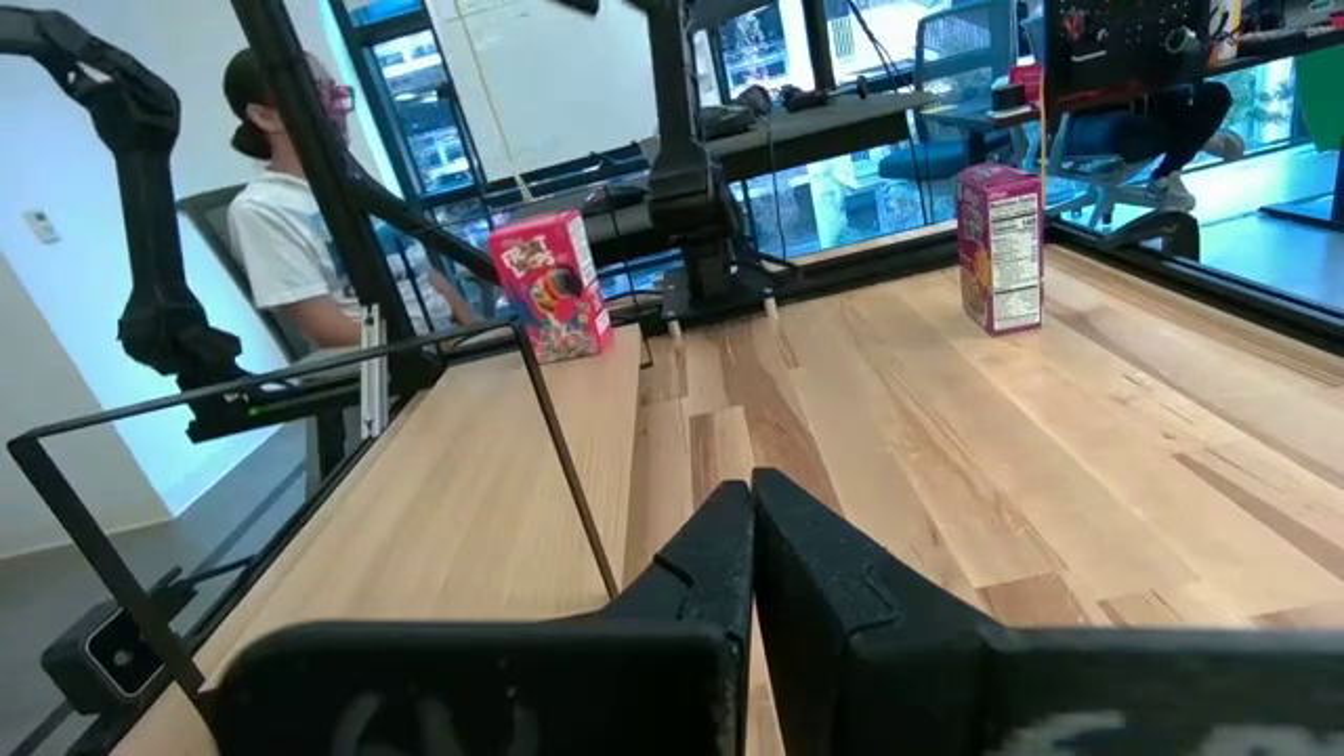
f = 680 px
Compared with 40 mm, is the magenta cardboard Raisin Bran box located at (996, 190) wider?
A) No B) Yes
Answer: B) Yes
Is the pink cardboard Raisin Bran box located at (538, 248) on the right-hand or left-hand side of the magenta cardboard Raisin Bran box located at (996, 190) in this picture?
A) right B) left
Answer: B) left
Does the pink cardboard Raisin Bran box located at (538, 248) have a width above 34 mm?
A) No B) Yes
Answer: B) Yes
